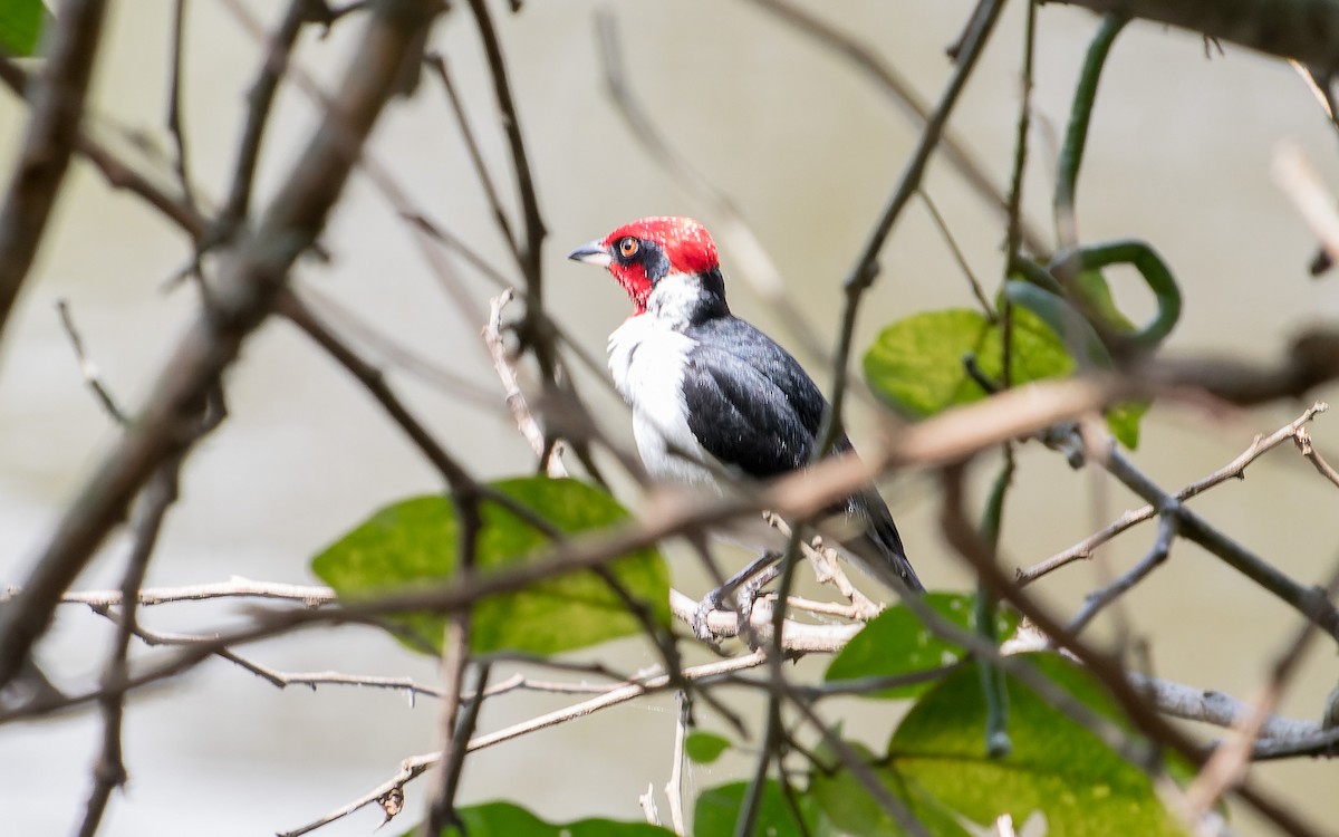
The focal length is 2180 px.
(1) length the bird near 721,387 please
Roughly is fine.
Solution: 155 mm
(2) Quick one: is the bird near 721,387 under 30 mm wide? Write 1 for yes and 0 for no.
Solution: 0
